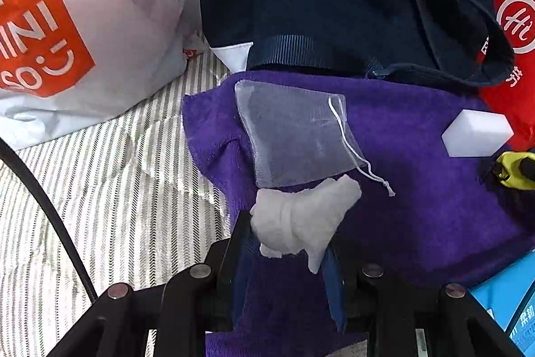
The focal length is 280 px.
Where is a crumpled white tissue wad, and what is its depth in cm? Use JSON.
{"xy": [303, 223], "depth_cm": 9.9}
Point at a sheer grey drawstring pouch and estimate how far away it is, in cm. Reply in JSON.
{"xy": [294, 137], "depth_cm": 22.3}
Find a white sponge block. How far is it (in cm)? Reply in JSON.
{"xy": [478, 133], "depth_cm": 23.7}
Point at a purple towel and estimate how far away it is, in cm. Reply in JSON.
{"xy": [424, 196], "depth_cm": 23.0}
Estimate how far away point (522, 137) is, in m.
0.263
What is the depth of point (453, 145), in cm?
26.5
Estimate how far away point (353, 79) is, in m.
0.261
